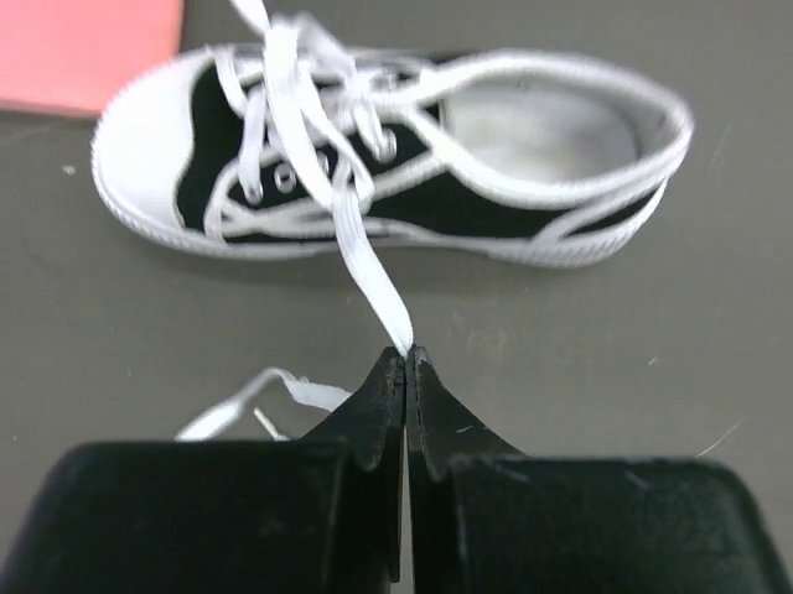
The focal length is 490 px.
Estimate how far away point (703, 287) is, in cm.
23.9
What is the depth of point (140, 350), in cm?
24.1
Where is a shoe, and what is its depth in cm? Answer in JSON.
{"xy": [295, 145], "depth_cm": 15.6}
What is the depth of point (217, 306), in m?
0.241
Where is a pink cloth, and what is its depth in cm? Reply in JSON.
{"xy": [70, 52], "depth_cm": 23.1}
